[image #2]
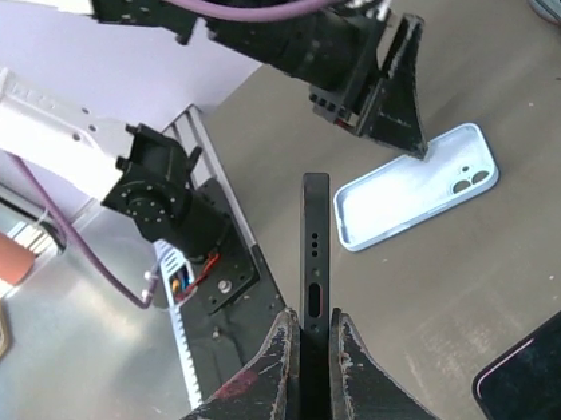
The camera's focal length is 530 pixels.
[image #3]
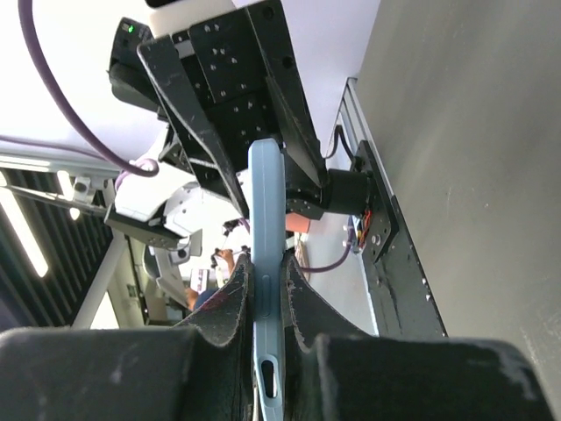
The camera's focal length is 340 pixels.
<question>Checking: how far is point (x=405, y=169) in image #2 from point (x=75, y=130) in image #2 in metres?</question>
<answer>0.299</answer>
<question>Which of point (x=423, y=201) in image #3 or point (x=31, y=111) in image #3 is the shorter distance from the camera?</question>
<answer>point (x=423, y=201) in image #3</answer>
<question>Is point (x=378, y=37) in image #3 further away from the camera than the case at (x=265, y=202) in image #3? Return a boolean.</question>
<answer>True</answer>
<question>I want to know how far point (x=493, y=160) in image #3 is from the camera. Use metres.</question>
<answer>0.252</answer>
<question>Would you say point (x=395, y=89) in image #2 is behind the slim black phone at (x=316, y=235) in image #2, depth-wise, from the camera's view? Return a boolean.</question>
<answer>True</answer>
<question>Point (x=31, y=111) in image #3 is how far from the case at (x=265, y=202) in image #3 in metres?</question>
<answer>0.800</answer>
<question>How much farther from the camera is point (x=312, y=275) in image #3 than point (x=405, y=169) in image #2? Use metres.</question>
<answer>0.331</answer>
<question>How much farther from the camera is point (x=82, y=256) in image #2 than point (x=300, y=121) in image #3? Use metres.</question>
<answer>0.605</answer>
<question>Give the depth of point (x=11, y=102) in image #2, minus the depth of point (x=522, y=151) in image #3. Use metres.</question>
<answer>0.235</answer>
